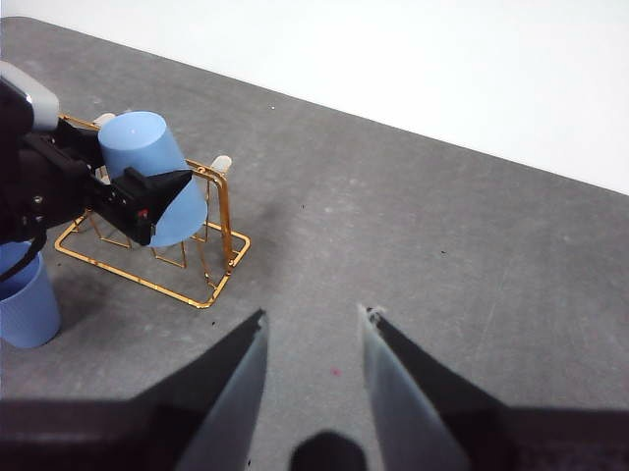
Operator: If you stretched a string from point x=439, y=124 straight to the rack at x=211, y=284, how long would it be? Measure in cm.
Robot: My estimate is 51.8 centimeters.
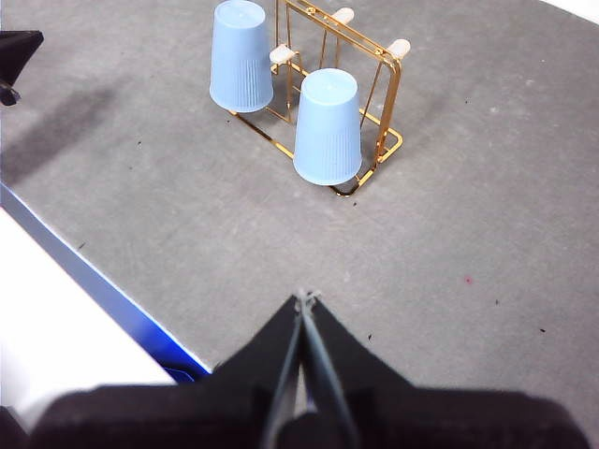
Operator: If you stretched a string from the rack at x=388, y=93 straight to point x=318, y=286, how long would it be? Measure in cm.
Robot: My estimate is 22.0 centimeters.
